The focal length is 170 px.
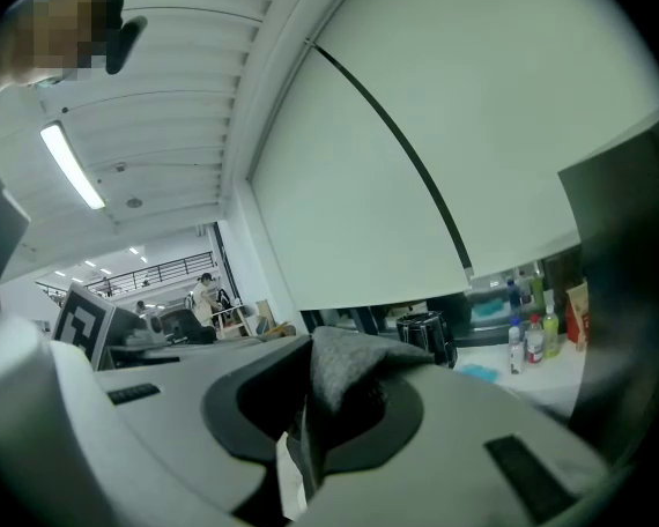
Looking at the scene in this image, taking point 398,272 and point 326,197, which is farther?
point 326,197

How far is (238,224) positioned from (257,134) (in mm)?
1206

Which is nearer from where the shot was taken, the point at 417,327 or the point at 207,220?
the point at 417,327

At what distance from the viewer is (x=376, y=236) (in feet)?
2.981

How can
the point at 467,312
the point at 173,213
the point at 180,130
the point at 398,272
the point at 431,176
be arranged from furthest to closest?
the point at 173,213 → the point at 180,130 → the point at 467,312 → the point at 398,272 → the point at 431,176

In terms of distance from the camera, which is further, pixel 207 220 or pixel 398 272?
pixel 207 220

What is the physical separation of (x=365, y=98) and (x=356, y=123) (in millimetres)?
136

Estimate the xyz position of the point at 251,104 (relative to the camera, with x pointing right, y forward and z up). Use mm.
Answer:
(-654, 1069, 1365)

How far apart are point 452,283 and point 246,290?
9.816ft

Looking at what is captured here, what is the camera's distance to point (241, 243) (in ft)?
7.459

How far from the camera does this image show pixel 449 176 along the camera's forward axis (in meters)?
0.563

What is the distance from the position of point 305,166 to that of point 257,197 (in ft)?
3.548

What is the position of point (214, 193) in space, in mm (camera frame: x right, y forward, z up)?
(-1846, 2334, 1114)

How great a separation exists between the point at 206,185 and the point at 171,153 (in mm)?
811

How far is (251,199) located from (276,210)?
0.599 meters

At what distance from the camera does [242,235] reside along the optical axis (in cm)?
214.1

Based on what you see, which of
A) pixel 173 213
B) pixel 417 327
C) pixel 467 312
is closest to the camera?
pixel 417 327

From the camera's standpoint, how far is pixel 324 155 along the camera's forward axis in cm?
98.6

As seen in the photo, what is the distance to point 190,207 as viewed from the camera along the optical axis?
2.327 metres

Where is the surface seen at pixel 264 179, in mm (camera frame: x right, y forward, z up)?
(-704, 1688, 910)

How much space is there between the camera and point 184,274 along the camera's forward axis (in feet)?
15.674

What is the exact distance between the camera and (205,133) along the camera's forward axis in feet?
4.290

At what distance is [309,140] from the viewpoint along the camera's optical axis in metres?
1.038
